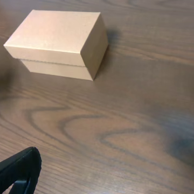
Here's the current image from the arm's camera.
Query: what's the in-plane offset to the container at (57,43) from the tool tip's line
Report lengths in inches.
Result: Shift it 6 in to the left and 1 in up.
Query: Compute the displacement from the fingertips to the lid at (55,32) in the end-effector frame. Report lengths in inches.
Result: 6 in to the left, 2 in up and 13 in forward in the hand's frame.
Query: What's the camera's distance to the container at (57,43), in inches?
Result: About 15 in from the camera.
